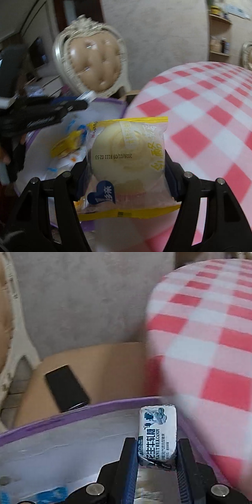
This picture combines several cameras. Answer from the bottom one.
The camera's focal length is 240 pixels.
Along the viewing direction, how far away is the black phone near (66, 388)? Roughly is fine. Answer: 558 mm
What is the true 3D distance from the black phone near (66, 388) to the small white-and-blue wrapped candy near (157, 437)? Roughly is fine. Answer: 494 mm
Jaw opening for the small white-and-blue wrapped candy near (157, 437)? Roughly is fine. Answer: 20 mm
Quick one: depth of the small white-and-blue wrapped candy near (157, 437)? Roughly is fine. Answer: 118 mm
